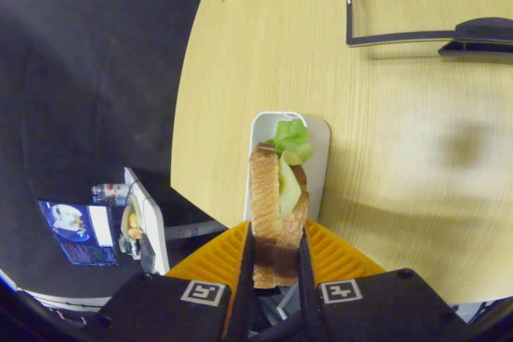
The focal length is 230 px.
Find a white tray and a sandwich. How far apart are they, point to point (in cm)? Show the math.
White tray: pixel (265, 121), depth: about 22.7 cm
Sandwich: pixel (274, 198), depth: about 12.0 cm
Offset across the image: about 5.7 cm
Depth offset = 22.7 - 12.0 = 10.7 cm
Straight-line distance = sqrt(offset across the image^2 + depth offset^2) = sqrt(5.7^2 + 10.7^2) = 12.1 cm
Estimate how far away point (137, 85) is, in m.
0.778
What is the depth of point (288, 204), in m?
0.121
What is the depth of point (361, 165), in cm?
19.1
